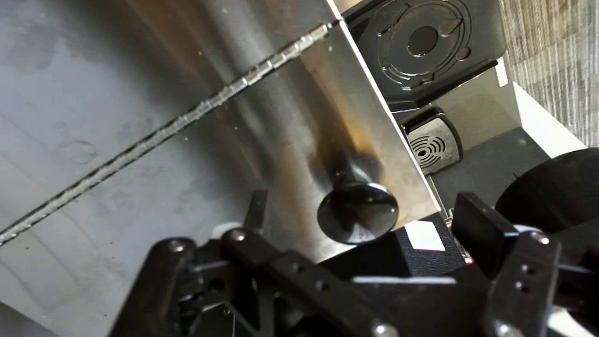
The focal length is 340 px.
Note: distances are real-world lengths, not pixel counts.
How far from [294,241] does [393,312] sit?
0.374ft

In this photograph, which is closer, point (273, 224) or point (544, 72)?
point (273, 224)

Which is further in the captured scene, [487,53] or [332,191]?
[487,53]

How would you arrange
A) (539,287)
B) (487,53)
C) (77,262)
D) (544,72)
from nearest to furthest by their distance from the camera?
1. (539,287)
2. (77,262)
3. (487,53)
4. (544,72)

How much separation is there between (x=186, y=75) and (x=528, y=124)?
821mm

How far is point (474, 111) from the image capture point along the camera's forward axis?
2.340ft

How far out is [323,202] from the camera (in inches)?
6.27

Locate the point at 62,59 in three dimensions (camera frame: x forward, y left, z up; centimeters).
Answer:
(12.9, 9.0, 4.1)

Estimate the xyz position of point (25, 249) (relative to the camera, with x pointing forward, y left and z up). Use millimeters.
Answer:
(196, 157, -46)

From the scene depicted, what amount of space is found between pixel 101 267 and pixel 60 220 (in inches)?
1.57

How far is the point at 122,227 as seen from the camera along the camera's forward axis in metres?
0.188

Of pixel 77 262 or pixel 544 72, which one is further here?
pixel 544 72

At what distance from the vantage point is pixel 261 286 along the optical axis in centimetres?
9.4

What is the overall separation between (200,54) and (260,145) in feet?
0.153

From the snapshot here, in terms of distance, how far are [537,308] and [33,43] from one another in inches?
6.89

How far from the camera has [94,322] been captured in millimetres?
235

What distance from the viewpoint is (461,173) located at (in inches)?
30.66

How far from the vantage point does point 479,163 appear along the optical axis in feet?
2.526

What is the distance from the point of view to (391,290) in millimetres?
93

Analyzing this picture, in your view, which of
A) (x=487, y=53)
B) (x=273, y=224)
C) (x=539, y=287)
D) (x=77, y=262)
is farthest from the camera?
(x=487, y=53)

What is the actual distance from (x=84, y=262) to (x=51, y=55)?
5.09 inches

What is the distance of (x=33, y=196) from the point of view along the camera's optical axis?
0.567ft

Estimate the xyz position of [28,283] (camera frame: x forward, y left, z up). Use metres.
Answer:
(0.213, 0.168, -0.071)
